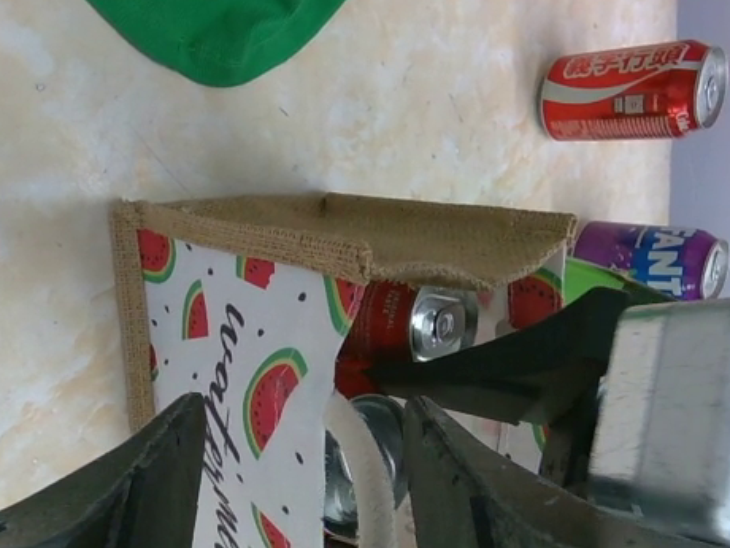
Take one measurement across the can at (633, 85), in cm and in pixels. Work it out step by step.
True size: about 6.3 cm
Edges: (632, 48), (635, 139)
Apparent size = sqrt((635 - 632)^2 + (139 - 48)^2) = 91 px
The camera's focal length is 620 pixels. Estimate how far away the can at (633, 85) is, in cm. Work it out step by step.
Depth = focal length * true size / apparent size = 620 * 6.3 / 91 = 42.9 cm
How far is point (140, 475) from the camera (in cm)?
9.6
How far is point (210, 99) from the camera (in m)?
0.306
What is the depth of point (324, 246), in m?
0.187
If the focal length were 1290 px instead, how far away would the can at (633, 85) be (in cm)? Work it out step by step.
Depth = focal length * true size / apparent size = 1290 * 6.3 / 91 = 89.3 cm
